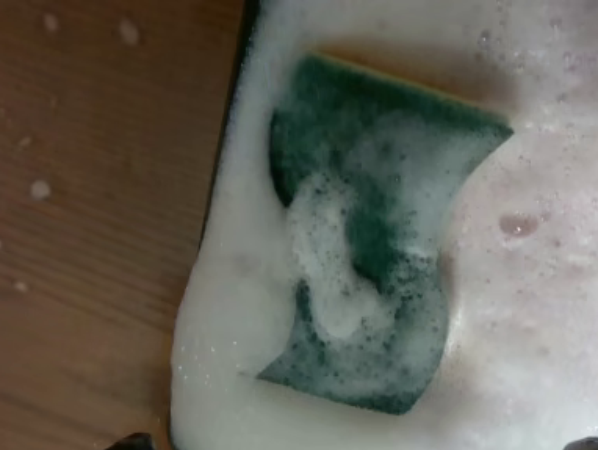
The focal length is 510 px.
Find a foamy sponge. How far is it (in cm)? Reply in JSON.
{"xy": [381, 143], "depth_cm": 15.2}
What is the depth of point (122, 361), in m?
0.24
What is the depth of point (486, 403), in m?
0.19
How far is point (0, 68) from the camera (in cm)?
19.1
